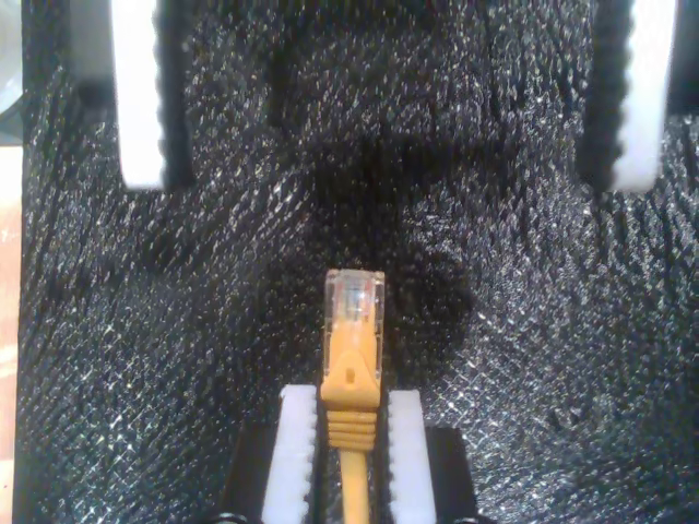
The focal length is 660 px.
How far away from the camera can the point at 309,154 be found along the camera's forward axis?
16.87 inches

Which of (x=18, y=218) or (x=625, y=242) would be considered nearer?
(x=625, y=242)

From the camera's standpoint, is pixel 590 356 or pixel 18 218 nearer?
pixel 590 356

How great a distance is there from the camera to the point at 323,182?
0.427 metres

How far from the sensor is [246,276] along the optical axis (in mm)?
429

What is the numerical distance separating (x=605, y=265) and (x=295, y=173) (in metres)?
0.202

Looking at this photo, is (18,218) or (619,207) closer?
(619,207)

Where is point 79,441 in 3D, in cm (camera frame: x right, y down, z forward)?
(-17.9, 11.7, 43.2)

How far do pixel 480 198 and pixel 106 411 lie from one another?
0.903ft

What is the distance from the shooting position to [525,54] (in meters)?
0.420

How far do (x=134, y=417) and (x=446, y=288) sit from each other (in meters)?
0.215

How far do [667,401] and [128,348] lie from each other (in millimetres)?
338

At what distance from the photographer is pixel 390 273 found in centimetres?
42.0

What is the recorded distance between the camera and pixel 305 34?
0.430 meters

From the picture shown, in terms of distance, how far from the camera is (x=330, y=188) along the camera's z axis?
42.7cm

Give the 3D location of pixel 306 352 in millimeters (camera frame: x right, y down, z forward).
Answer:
(-33, 59, 422)

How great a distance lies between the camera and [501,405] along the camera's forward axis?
0.410 meters

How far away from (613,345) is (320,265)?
187 mm

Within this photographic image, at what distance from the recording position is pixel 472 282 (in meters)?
0.417

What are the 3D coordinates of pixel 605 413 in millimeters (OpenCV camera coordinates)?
(150, 93, 405)

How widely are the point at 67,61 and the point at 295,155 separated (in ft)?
0.549
